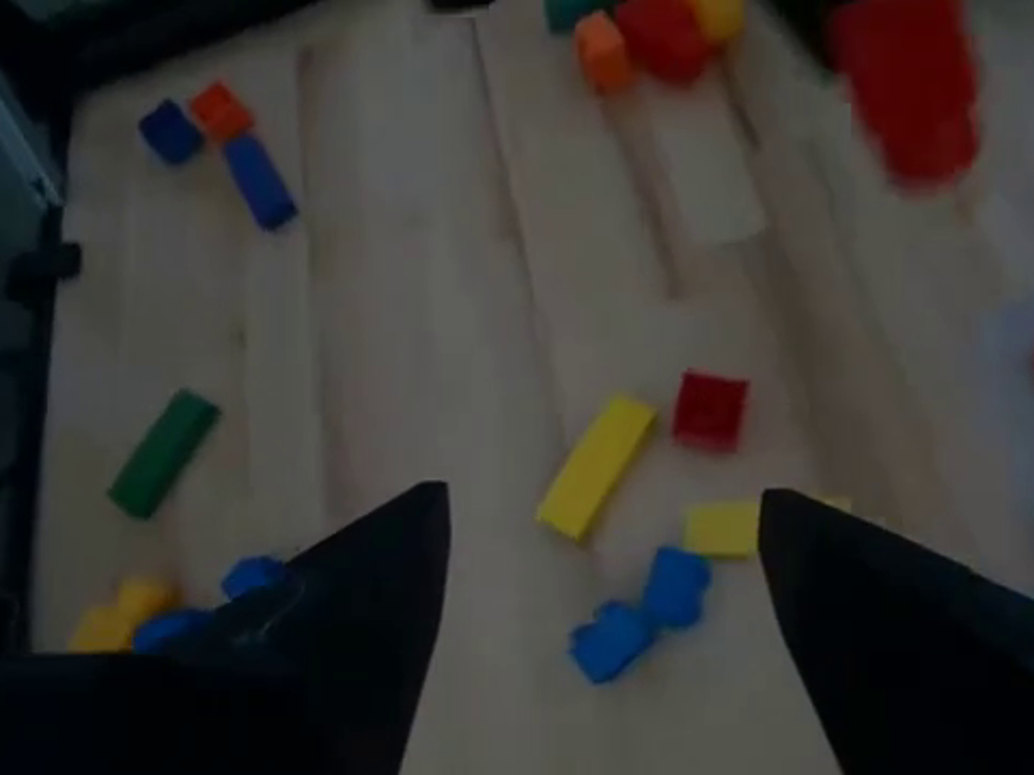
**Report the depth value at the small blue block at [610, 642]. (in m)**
0.30 metres.

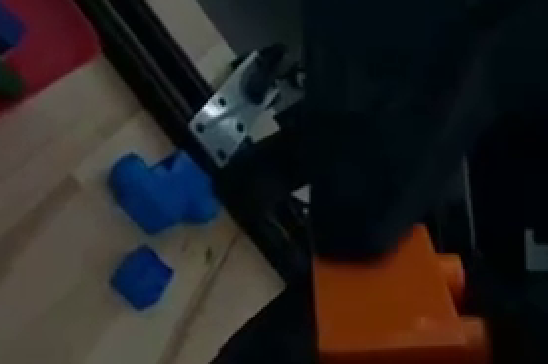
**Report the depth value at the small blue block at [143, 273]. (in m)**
0.45 metres.

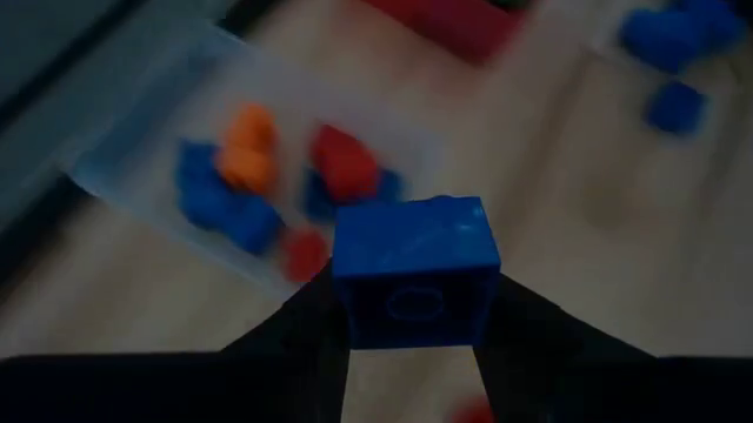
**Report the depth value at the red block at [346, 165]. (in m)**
0.23 metres.

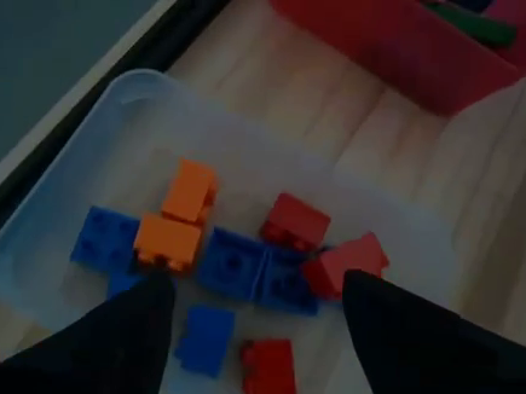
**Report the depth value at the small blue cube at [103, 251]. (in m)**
0.21 metres.

